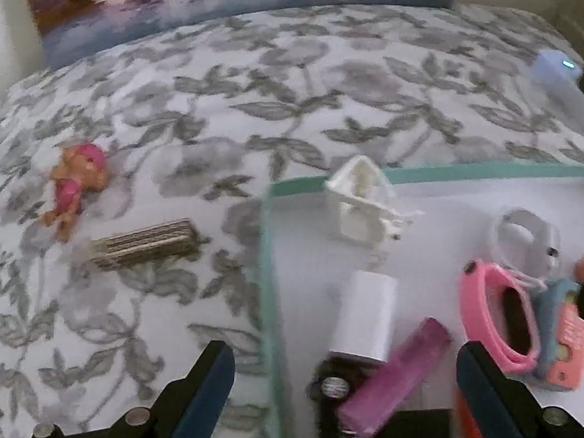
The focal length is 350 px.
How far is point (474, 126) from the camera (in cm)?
28.3
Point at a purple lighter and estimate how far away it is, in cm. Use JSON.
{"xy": [394, 384], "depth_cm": 16.3}
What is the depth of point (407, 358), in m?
0.17
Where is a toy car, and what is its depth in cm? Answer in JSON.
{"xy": [336, 433], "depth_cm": 15.3}
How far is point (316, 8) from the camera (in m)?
0.37
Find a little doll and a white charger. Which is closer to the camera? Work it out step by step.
Little doll: pixel (76, 187), depth ≈ 21.8 cm
White charger: pixel (365, 318), depth ≈ 16.4 cm
Depths: 16.4 < 21.8
Closer: white charger
